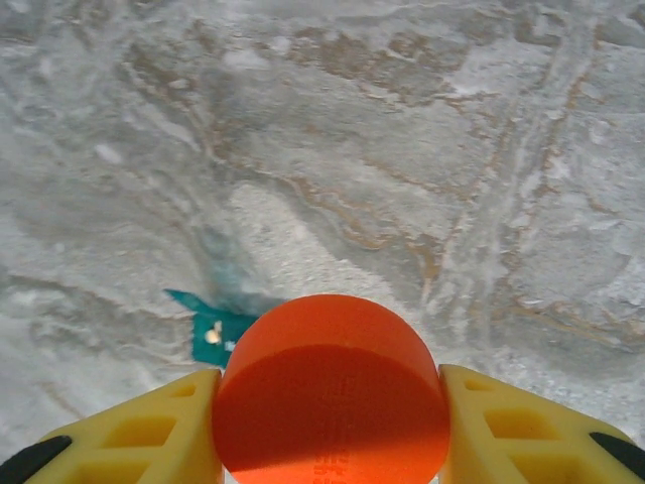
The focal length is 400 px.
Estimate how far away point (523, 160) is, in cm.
23.3
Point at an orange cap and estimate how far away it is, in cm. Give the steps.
Location: (330, 397)
Edges: (219, 389), (440, 389)
Size in the image = 440 - 219 = 221 px
True size ≈ 4.4 cm
Distance from the camera = focal length * true size / size in the image = 400 * 4.4 / 221 = 8.0 cm
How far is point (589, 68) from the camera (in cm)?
21.7
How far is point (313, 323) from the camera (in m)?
0.080
